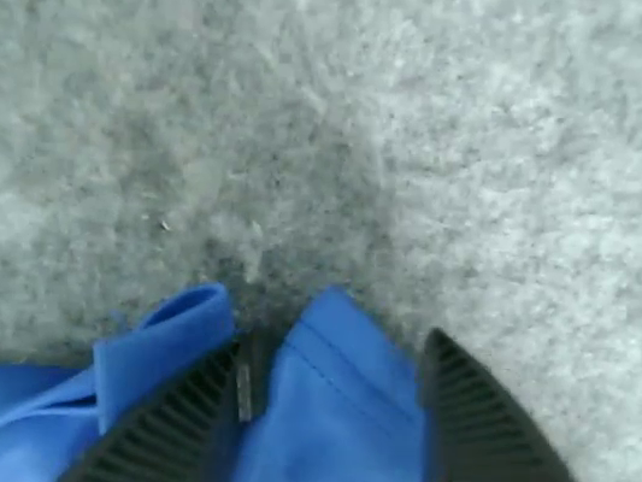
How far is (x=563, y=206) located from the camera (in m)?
0.134

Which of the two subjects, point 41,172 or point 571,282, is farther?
point 571,282

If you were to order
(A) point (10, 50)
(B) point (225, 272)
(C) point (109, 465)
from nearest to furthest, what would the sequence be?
(C) point (109, 465), (A) point (10, 50), (B) point (225, 272)

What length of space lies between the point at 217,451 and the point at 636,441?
5.40 inches

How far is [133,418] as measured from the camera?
0.095 metres

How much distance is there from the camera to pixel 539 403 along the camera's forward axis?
0.159 metres

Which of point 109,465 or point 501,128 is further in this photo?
point 501,128

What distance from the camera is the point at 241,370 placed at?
11.7 cm

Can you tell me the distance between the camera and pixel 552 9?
11.5 cm

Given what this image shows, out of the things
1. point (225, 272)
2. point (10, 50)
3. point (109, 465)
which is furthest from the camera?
point (225, 272)

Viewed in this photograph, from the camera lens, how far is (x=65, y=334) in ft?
0.447

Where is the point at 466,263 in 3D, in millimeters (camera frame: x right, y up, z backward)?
(36, -6, -138)

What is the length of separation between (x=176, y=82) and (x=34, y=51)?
0.029 metres

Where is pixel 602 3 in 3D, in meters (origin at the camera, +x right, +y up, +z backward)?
(0.057, 0.048, -0.115)

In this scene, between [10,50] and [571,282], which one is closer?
[10,50]

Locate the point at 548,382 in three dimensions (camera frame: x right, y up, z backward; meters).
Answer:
(0.064, -0.040, -0.156)

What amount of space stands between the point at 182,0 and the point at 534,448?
10.3cm

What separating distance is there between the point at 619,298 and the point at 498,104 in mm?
65

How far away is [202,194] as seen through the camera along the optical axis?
0.124 meters

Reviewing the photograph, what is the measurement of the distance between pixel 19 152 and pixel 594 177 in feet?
0.428

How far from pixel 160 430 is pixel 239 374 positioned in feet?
0.084

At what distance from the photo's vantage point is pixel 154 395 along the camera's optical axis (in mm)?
102

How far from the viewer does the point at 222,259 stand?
0.431ft
